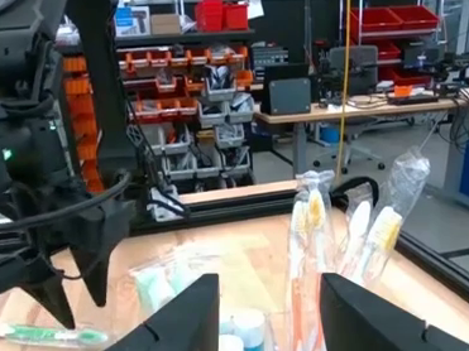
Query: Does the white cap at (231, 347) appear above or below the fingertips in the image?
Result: below
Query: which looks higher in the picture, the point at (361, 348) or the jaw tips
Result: the jaw tips
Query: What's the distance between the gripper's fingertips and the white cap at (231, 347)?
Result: about 185 mm
